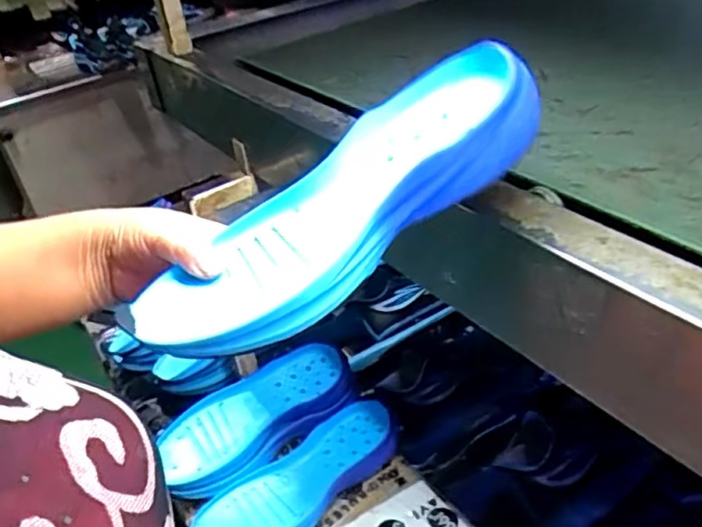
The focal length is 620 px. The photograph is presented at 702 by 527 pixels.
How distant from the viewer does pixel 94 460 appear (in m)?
0.24

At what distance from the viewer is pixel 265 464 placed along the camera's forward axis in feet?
2.48

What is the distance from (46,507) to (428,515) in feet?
1.76

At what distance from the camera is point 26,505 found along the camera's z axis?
8.33 inches

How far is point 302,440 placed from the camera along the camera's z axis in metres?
0.78

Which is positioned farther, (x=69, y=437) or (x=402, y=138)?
(x=402, y=138)

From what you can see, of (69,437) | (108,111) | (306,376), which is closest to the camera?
(69,437)

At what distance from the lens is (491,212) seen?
0.40 meters

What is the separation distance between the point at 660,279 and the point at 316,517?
1.652 ft

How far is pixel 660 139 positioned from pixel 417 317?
617 mm

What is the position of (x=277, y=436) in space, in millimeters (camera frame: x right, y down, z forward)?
(-92, 217, 773)

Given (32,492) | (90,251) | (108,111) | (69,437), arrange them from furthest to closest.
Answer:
(108,111), (90,251), (69,437), (32,492)

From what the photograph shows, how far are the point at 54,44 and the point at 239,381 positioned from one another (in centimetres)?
181.6

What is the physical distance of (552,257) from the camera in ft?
1.15

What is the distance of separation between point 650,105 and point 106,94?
1800mm

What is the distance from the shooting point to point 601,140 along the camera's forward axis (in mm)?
464

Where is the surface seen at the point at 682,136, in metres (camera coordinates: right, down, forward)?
(0.241, -0.092, 0.448)

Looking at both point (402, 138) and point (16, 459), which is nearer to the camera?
point (16, 459)

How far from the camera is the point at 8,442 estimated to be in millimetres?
221

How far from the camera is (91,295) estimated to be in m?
0.43

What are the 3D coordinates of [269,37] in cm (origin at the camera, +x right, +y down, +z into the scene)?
(-12.3, -33.8, 92.5)

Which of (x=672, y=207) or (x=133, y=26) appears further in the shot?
(x=133, y=26)

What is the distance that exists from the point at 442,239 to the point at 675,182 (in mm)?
153
